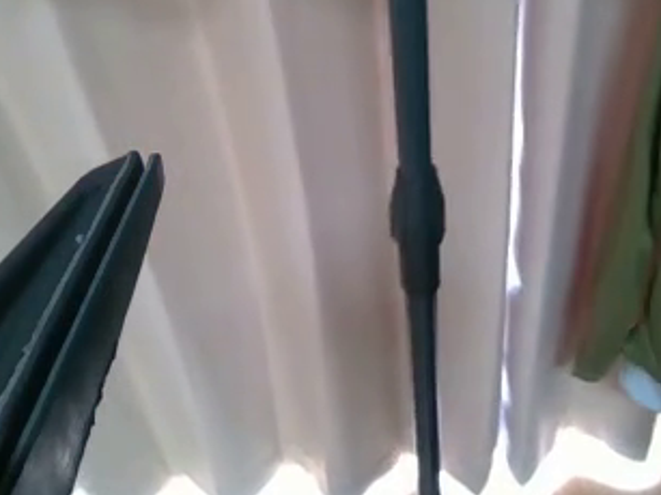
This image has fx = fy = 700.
<question>what is distance between the spot at <537, 450> and the spot at <619, 461>
Answer in m. A rough figure will do.</question>
<answer>I get 0.18 m.</answer>
<question>Let me know whether the spot at <619, 461> is farther from the camera than 1.9 m.</question>
<answer>No.</answer>
<question>Work out how far the spot at <545, 67> is from the camera's viewpoint. Answer in m. A rough figure will do.</question>
<answer>That's 0.55 m.</answer>
<question>Give me the range from the camera to the spot at <248, 156>. Answer in m. A rough figure will do.</question>
<answer>0.60 m.</answer>
<question>the spot at <61, 102> further than 1 m from cam</question>
<answer>No.</answer>
<question>distance from camera to the spot at <599, 48> (m)? A rough figure will do.</question>
<answer>Approximately 0.55 m.</answer>
<question>quick check: the spot at <537, 450> or the spot at <380, 308> closer to cam?</question>
<answer>Pretty sure it's the spot at <380, 308>.</answer>
<question>Can you estimate how far the spot at <599, 48> is from the spot at <545, 67> (m)? A rough figure will do.</question>
<answer>It's about 0.05 m.</answer>
